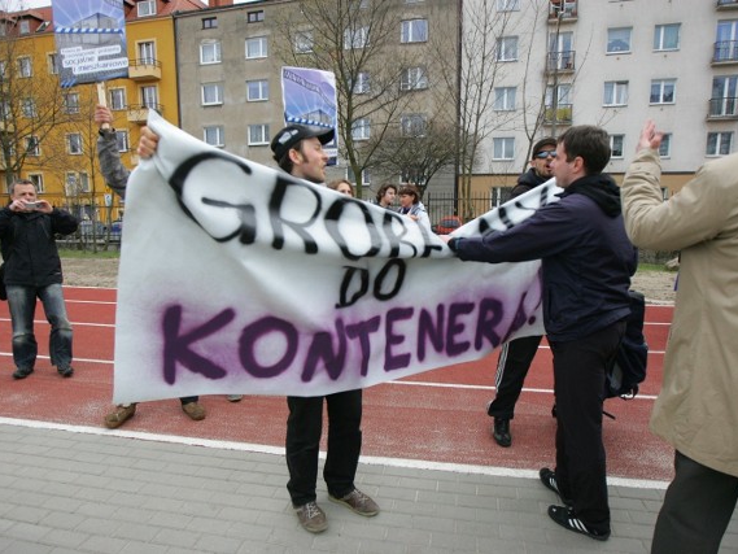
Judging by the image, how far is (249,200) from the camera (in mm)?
2685

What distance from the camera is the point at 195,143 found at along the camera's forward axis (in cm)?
256

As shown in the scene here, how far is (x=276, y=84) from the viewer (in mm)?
33010

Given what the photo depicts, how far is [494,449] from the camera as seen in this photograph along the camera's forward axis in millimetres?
4006

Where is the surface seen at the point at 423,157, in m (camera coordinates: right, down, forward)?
(2.92, -6.39, 27.93)

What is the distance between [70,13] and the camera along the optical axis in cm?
343

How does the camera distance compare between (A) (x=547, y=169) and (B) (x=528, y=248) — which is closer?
(B) (x=528, y=248)

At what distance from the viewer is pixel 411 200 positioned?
6.97m

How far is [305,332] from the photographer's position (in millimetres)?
2833

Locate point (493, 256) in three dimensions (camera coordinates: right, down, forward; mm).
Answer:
(670, -111, 2802)

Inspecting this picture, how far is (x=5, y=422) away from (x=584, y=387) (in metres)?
4.58

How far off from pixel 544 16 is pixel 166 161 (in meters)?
29.6

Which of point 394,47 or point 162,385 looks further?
point 394,47

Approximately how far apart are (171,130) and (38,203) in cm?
368

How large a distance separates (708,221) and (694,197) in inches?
3.9

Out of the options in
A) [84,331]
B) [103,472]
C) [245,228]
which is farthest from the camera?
[84,331]

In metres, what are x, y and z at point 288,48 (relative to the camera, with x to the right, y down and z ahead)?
(-2.87, -8.15, 18.63)

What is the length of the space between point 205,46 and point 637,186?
37745 millimetres

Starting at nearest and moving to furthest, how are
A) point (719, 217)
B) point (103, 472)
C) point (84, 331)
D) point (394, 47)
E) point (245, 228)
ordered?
point (719, 217), point (245, 228), point (103, 472), point (84, 331), point (394, 47)

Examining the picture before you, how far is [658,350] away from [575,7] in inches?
1129

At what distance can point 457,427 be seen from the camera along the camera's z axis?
4436 millimetres

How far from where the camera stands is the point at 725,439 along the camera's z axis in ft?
6.38

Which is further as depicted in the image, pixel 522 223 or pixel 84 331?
pixel 84 331
